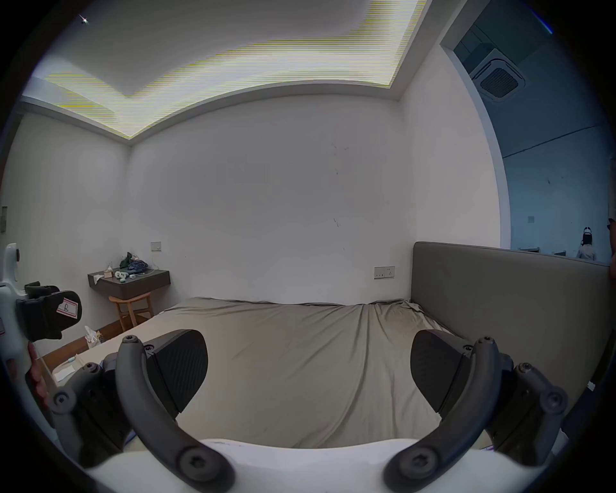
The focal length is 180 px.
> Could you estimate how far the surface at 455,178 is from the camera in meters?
That's 0.80m.
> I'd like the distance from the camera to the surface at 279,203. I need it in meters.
Around 1.38m.
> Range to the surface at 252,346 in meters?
The camera is 0.82m from the surface at 252,346.
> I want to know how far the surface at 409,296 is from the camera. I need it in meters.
1.38m, roughly.
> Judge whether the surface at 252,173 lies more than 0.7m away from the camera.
Yes.
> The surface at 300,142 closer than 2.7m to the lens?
Yes.
